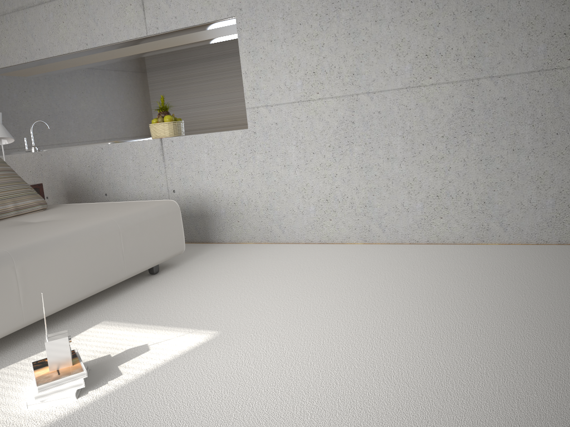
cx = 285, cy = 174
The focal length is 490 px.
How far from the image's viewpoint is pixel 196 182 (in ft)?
14.9

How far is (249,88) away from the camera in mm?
4188

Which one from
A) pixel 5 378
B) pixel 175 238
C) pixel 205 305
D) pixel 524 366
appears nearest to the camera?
pixel 524 366

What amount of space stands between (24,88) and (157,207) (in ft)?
15.6

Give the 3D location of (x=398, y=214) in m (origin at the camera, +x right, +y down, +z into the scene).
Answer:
(0.88, 0.32, 3.81)

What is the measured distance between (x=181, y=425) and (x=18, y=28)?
4899 millimetres

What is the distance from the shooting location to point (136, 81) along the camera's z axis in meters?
9.34

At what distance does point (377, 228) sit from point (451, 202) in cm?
60

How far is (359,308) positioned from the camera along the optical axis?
262cm

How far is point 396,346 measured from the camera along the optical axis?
7.06 feet

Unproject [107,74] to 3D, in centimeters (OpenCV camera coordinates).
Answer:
(-314, -175, 868)

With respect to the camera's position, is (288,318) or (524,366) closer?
(524,366)

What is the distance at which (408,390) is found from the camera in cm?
180

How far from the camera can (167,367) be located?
2.19 metres

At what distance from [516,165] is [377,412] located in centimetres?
233

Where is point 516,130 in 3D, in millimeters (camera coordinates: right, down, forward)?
(1596, -302, 3387)

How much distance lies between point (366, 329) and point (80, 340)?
1495mm

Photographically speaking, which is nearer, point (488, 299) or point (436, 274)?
point (488, 299)

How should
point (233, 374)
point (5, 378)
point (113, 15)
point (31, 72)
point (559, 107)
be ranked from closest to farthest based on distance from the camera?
point (233, 374) → point (5, 378) → point (559, 107) → point (113, 15) → point (31, 72)

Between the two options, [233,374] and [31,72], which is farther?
[31,72]

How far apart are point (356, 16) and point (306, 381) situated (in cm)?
274

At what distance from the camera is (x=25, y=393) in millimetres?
2095

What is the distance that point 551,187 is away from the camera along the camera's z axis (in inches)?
132
